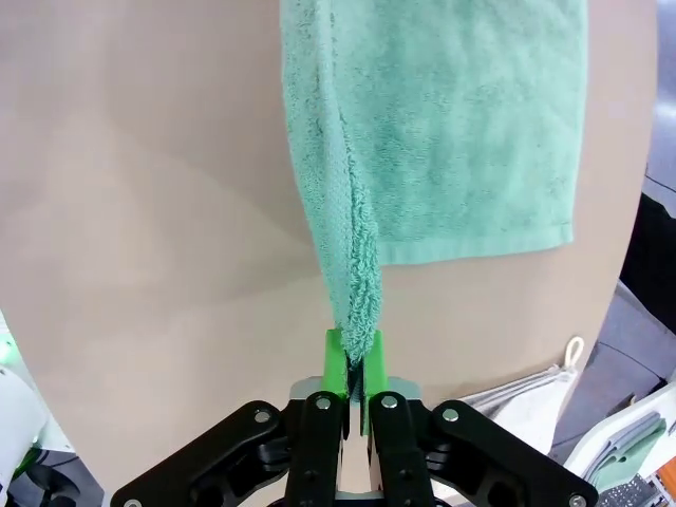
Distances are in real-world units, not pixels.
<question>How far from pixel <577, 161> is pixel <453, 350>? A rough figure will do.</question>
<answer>About 0.20 m.</answer>
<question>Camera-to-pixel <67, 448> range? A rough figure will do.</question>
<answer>About 0.46 m.</answer>
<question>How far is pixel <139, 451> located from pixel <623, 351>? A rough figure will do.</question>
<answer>About 2.63 m.</answer>
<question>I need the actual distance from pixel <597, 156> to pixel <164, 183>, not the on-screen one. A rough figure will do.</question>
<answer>About 0.34 m.</answer>
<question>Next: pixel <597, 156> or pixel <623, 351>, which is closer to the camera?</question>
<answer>Pixel <597, 156>.</answer>
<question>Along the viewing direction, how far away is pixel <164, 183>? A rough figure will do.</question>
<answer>About 0.22 m.</answer>
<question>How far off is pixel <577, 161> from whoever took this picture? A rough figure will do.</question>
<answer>About 0.27 m.</answer>
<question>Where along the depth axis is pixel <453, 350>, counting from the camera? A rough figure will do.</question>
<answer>About 0.33 m.</answer>
